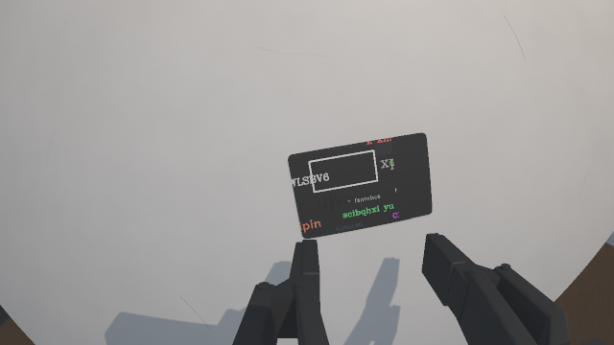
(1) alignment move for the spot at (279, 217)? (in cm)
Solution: left: 5.0 centimetres and up: 0.8 centimetres
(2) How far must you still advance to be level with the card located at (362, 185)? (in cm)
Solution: 4.0 centimetres
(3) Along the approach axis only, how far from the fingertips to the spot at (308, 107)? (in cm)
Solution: 4.0 centimetres
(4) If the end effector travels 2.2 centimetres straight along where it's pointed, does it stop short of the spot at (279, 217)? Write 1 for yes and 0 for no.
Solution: 1
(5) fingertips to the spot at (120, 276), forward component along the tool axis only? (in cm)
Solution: 3.5 centimetres
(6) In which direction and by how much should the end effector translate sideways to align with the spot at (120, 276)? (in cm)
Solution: left: 17.2 centimetres
